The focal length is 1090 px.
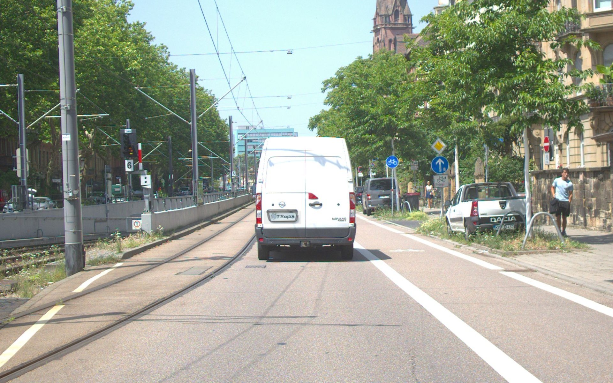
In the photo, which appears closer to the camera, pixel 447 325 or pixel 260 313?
pixel 447 325

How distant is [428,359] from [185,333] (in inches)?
116

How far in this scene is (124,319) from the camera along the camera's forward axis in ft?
41.1

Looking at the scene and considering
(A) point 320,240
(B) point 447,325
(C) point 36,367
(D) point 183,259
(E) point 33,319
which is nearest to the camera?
(C) point 36,367

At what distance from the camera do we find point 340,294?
15496 mm

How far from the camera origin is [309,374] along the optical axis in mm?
8783

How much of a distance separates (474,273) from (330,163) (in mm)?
3784

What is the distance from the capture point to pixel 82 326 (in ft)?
39.3

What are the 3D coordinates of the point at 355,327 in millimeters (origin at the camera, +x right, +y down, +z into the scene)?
(554, 1506, 11851)

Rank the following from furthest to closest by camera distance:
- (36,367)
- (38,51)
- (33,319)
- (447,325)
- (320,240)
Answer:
(38,51), (320,240), (33,319), (447,325), (36,367)

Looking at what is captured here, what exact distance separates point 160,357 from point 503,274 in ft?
35.3

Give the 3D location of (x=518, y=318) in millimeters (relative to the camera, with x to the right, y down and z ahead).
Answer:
(2460, 1492, 12592)

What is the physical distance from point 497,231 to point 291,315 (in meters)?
14.1

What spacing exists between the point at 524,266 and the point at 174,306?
30.5 ft

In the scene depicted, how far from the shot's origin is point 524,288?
16425 mm

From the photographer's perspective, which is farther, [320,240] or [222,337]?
[320,240]

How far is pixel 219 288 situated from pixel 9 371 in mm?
7624

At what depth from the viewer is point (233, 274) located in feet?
63.7

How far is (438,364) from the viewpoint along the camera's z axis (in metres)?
9.27

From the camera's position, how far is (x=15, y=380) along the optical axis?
28.3 feet

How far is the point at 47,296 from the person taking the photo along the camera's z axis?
1591cm

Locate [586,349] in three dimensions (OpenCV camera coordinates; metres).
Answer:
(2.63, 1.50, 10.18)

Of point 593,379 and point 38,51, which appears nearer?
point 593,379
